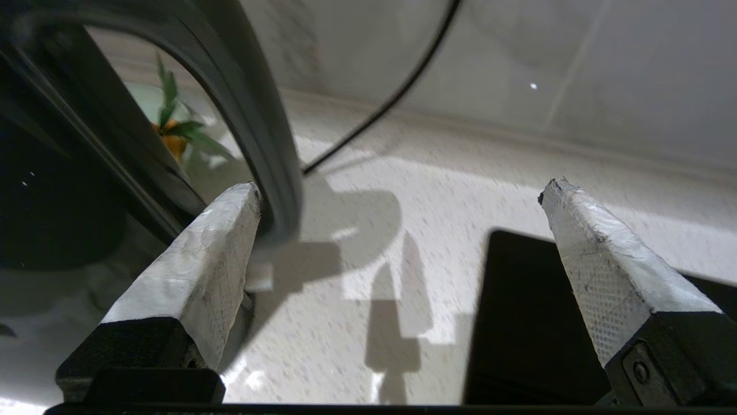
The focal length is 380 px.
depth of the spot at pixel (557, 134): 29.4 cm
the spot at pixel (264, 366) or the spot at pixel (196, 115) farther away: The spot at pixel (196, 115)
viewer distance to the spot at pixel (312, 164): 36.1 cm
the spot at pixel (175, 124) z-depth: 34.9 cm
